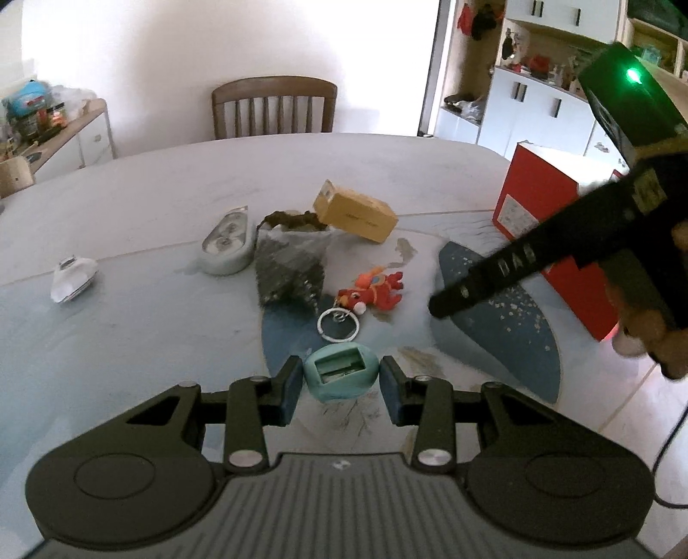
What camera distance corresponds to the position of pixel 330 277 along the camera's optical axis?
10.48 inches

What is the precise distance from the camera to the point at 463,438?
171mm

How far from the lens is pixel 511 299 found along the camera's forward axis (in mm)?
267

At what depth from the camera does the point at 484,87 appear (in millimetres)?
2352

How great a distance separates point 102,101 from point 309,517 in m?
1.281

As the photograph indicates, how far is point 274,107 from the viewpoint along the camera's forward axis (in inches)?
41.20

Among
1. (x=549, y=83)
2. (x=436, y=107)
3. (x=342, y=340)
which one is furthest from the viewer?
(x=436, y=107)

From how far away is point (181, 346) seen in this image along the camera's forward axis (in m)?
0.201

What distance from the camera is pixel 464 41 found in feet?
7.291

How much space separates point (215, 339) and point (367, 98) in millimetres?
1249

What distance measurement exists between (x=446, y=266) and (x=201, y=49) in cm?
110.1

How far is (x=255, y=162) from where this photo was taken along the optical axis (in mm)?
427

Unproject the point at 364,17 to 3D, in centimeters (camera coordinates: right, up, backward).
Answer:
(8.9, 100.5, -89.1)

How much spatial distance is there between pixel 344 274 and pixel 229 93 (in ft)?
3.241

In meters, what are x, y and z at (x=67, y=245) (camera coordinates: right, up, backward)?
(-0.312, 0.047, -0.268)

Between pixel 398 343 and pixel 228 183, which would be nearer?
pixel 398 343

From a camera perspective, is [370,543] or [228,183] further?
[228,183]

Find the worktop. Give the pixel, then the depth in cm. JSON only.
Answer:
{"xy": [128, 206], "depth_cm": 32.7}
